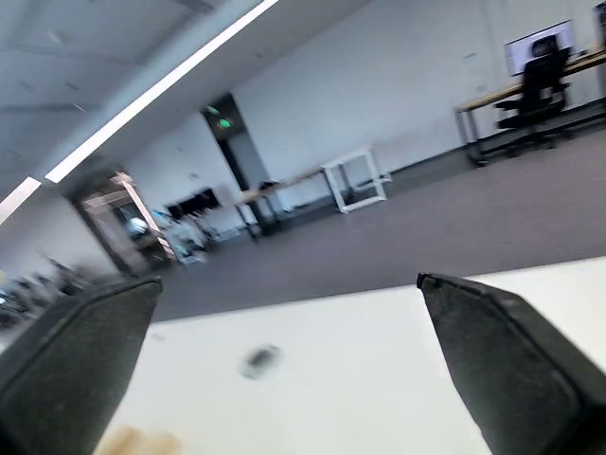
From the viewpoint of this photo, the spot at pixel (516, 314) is 6 centimeters away.
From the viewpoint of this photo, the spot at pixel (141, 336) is 8 centimeters away.
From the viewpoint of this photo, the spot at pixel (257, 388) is 32 centimeters away.
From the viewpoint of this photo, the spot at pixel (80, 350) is 6 centimeters away.
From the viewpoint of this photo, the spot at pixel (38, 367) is 5 centimeters away.
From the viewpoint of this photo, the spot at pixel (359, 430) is 23 centimeters away.
